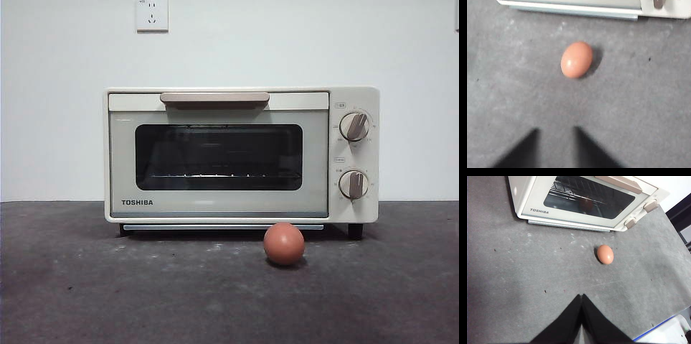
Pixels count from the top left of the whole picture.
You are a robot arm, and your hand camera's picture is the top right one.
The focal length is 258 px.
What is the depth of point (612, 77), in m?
0.365
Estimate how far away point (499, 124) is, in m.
0.405
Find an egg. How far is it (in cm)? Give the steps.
Location: (576, 59)
Opposite edges: (577, 42), (577, 78)
Span in pixels = 78 - 42 = 36 px
Actual span ≈ 5.4 cm
Depth = focal length * actual span / span in pixels = 258 * 5.4 / 36 = 38.7 cm
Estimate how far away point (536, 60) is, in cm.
44.5
